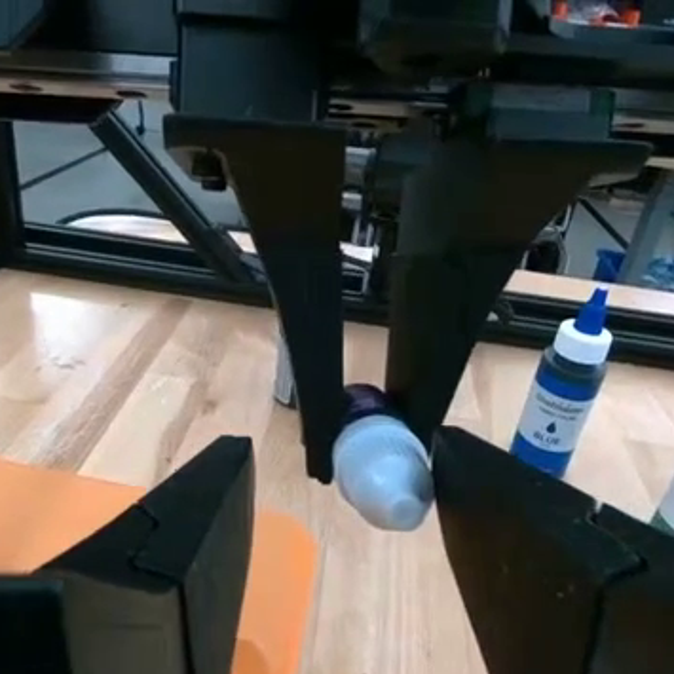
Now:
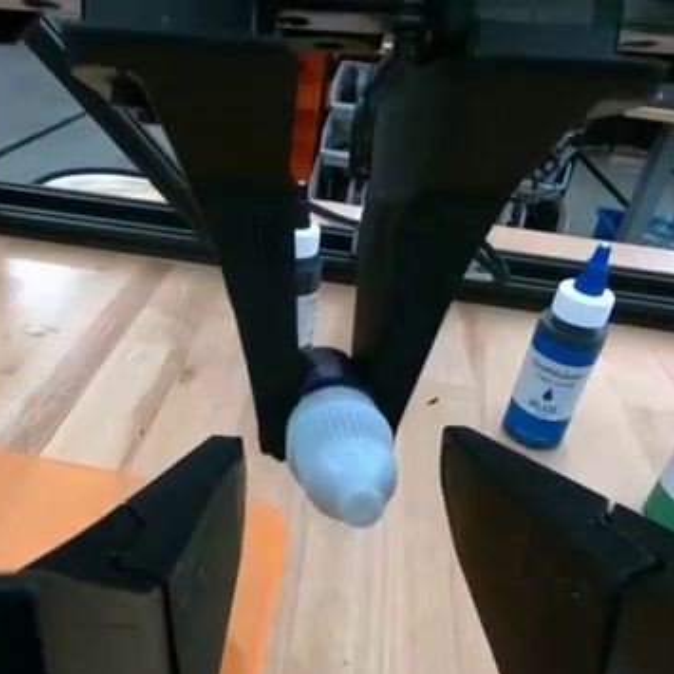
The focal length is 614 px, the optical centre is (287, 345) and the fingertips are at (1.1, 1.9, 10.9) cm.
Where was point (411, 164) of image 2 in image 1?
[438, 222]
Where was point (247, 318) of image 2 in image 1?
[300, 355]
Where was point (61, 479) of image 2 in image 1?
[98, 497]
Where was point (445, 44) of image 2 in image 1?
[465, 125]
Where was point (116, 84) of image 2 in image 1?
[198, 158]
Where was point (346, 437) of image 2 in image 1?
[389, 456]
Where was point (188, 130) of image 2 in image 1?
[258, 195]
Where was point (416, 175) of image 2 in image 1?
[444, 232]
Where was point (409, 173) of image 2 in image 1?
[437, 230]
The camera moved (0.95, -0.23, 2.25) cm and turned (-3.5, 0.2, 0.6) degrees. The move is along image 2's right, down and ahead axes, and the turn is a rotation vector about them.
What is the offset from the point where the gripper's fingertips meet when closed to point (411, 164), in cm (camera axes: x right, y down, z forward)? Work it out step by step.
In image 1: (438, 222)
Lens distortion: small
Corrected for the turn = (438, 222) rotated by (3.5, -0.2, -0.6) degrees = (436, 181)
Parallax in x = 436 - 411 = 25 px
Pixels from centre = 436 - 287 = 149 px
Depth = (focal length · move right - pixels from centre · move ahead) / parallax = (614 · 0.95 - 149 · 2.25) / 25 = (583.3 - 335.25) / 25 = 248.05 / 25 = 9.9 cm
Right of the camera = (x - centre x) · depth / focal length = (411 - 287) · 9.9 / 614 = 2.0 cm
Down from the camera = (y - centre y) · depth / focal length = (164 - 345) · 9.9 / 614 = -2.9 cm
Offset = (right, down, depth) - fingertips = (2.0, -2.9, 9.9) - (1.1, 1.9, 10.9) = (0.9, -4.8, -1.0) cm
Between the fingers? no
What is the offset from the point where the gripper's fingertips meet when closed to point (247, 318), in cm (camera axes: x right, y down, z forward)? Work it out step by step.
In image 1: (300, 355)
Lens distortion: small
Corrected for the turn = (300, 355) rotated by (3.5, -0.2, -0.6) degrees = (298, 317)
Parallax in x = 298 - 247 = 51 px
Pixels from centre = 298 - 287 = 11 px
Depth = (focal length · move right - pixels from centre · move ahead) / parallax = (614 · 0.95 - 11 · 2.25) / 51 = (583.3 - 24.75) / 51 = 558.55 / 51 = 11.0 cm
Right of the camera = (x - centre x) · depth / focal length = (247 - 287) · 11.0 / 614 = -0.7 cm
Down from the camera = (y - centre y) · depth / focal length = (318 - 345) · 11.0 / 614 = -0.5 cm
Offset = (right, down, depth) - fingertips = (-0.7, -0.5, 11.0) - (1.1, 1.9, 10.9) = (-1.8, -2.4, 0.1) cm
Between the fingers? no
